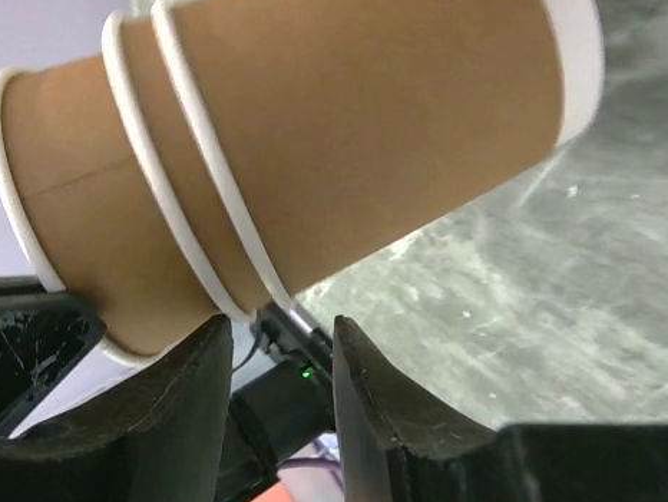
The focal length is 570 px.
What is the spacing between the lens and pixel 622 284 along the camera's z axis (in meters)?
0.19

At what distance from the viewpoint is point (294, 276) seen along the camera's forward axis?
5.31 inches

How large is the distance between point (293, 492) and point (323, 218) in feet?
2.13

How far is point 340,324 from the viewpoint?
0.14 meters

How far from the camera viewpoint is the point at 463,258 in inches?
9.67

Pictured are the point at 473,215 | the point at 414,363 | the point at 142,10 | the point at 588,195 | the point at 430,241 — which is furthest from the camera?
the point at 142,10

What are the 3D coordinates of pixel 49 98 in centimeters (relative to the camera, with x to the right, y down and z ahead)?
(-6.3, -3.4, 12.0)

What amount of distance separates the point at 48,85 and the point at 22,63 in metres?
0.38

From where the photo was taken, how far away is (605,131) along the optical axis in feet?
0.56

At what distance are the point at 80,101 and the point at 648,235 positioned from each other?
0.528 feet

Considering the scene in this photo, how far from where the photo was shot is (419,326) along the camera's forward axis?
0.30 metres

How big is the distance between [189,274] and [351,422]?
52mm

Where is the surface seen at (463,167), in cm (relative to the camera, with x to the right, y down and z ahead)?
(3.1, -2.0, 14.0)

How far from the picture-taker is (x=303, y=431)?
400 millimetres

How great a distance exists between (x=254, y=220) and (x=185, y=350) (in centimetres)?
3.1

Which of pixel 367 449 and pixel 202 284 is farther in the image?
pixel 202 284

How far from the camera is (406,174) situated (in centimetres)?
13.3

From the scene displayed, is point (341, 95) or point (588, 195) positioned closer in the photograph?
point (341, 95)

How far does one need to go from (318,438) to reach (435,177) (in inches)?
13.78

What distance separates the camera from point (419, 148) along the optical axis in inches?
5.16

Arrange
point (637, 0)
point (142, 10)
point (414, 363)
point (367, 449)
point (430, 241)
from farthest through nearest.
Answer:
point (142, 10) > point (414, 363) > point (430, 241) > point (637, 0) > point (367, 449)

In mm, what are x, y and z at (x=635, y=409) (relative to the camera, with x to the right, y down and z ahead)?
(108, 57, 206)

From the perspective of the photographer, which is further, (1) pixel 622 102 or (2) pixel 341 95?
(1) pixel 622 102
